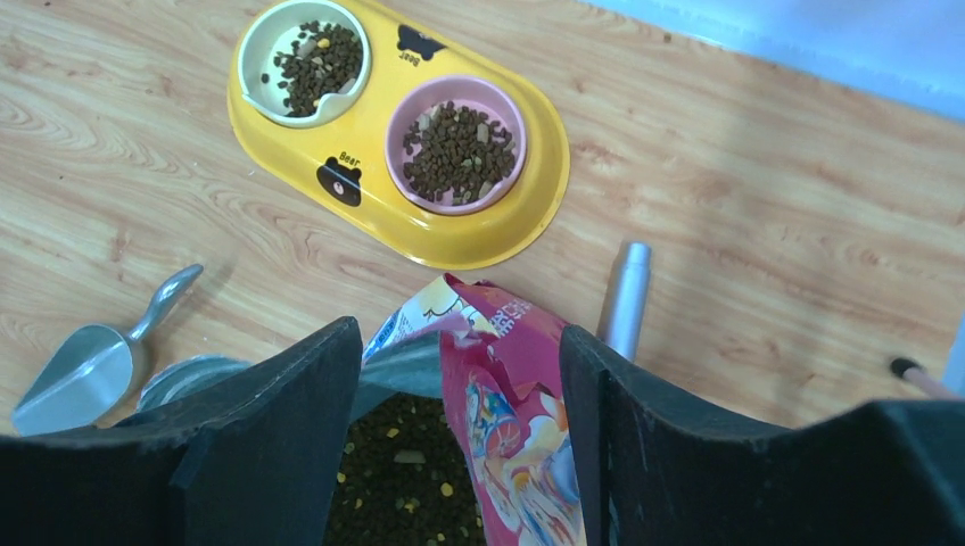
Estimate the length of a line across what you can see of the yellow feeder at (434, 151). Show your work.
Real size ≈ 34.4 cm
Edges: (237, 49), (554, 213)
Size in pixels = sqrt((554 - 237)^2 + (213 - 49)^2) = 357 px
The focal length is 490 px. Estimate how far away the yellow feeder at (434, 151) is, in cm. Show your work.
Distance = focal length * real size / size in pixels = 490 * 34.4 / 357 = 47.2 cm
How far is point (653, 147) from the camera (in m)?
0.47
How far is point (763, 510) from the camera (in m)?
0.05
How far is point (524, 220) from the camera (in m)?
0.45
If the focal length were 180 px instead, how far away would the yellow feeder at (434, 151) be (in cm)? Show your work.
Distance = focal length * real size / size in pixels = 180 * 34.4 / 357 = 17.3 cm
